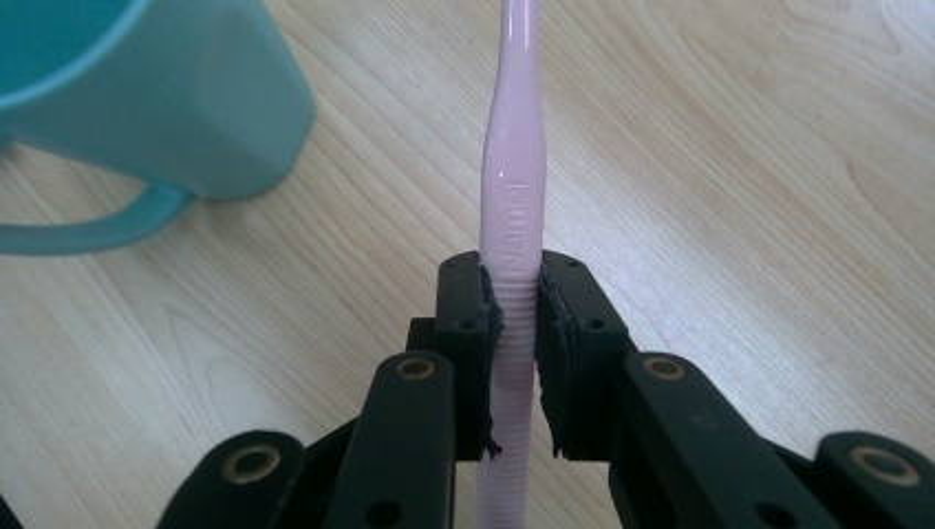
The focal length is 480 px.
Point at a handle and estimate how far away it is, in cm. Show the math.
Position in the image: (512, 320)
Opposite edges: (481, 263), (538, 265)
Apparent span = sqrt((538 - 481)^2 + (265 - 263)^2) = 57 px
Real span: about 1.2 cm
Distance from the camera = focal length * real span / apparent span = 480 * 1.2 / 57 = 10.1 cm
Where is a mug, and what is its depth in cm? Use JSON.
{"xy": [155, 100], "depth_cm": 12.0}
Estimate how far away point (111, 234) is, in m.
0.174
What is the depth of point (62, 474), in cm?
19.6
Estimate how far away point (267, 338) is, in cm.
19.5
